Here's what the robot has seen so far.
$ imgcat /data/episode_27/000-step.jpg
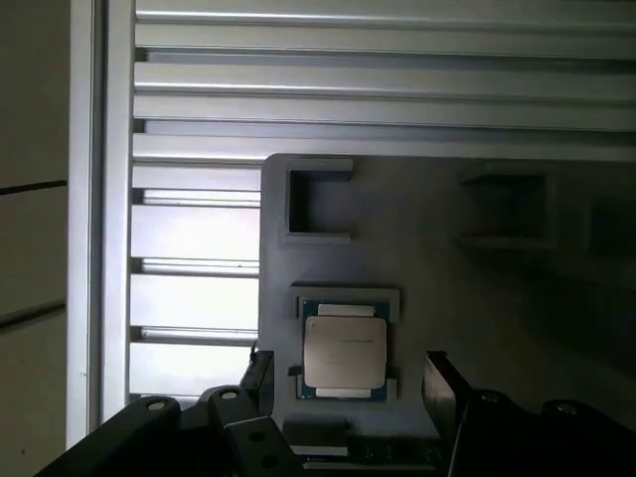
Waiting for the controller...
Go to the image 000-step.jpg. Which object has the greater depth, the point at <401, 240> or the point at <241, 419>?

The point at <401, 240>.

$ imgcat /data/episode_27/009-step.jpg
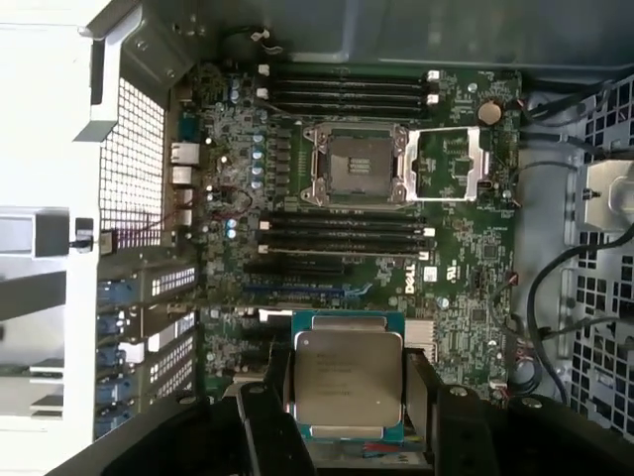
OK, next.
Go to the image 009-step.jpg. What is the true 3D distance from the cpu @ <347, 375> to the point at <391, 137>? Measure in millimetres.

250 mm.

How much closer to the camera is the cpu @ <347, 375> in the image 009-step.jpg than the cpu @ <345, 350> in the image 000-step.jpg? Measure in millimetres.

46 mm.

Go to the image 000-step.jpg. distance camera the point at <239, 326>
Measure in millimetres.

224 mm.

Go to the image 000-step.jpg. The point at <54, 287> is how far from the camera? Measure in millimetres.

1075 mm.

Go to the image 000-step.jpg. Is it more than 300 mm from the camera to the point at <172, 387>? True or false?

False.

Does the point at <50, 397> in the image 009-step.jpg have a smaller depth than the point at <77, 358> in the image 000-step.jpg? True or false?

False.

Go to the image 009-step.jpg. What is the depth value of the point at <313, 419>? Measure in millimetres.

157 mm.

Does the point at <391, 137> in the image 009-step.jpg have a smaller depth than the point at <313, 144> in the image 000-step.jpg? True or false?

False.

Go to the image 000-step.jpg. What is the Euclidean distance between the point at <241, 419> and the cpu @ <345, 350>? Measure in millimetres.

113 mm.

